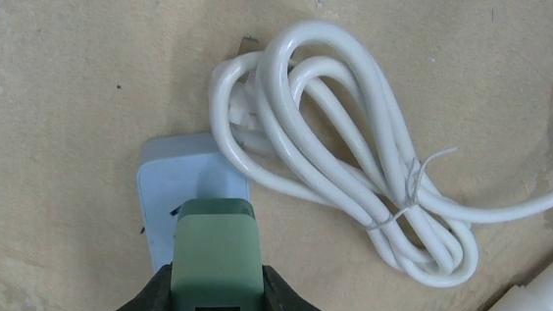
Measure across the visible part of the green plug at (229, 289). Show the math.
True size: about 2.1 cm
Endpoints: (171, 289), (263, 289)
Size in pixels = 263 - 171 = 92 px
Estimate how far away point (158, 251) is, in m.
0.177
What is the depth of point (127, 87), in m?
0.172
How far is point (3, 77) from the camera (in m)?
0.164
